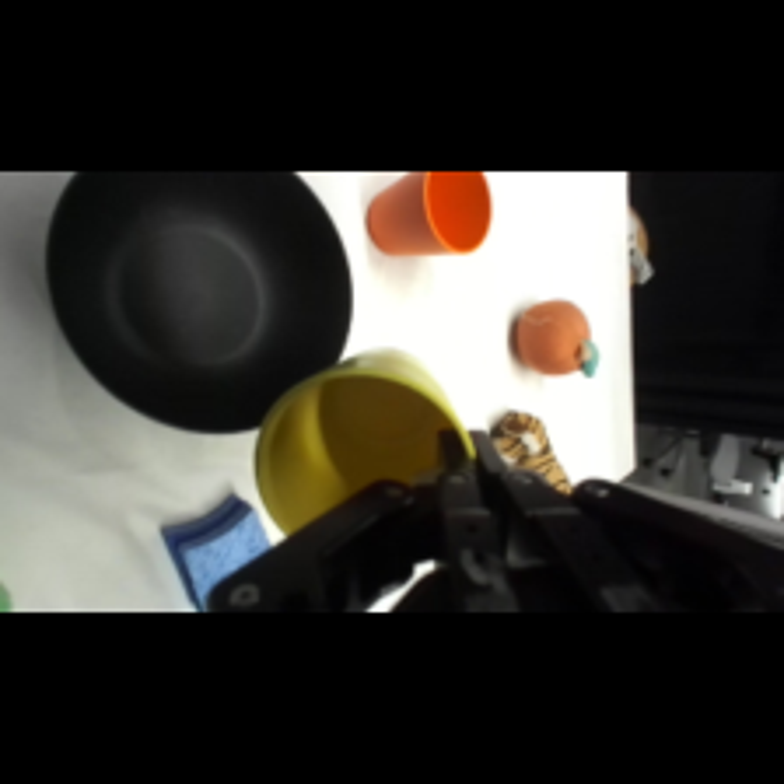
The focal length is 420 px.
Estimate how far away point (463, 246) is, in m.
0.36
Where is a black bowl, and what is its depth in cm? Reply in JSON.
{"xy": [197, 295], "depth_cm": 29.5}
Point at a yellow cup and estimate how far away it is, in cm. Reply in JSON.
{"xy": [355, 439], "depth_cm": 20.3}
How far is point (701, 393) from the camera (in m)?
0.97
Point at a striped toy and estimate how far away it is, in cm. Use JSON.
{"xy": [526, 446], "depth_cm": 48.8}
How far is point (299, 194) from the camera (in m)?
0.27
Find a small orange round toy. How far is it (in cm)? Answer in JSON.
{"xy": [554, 334], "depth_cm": 48.0}
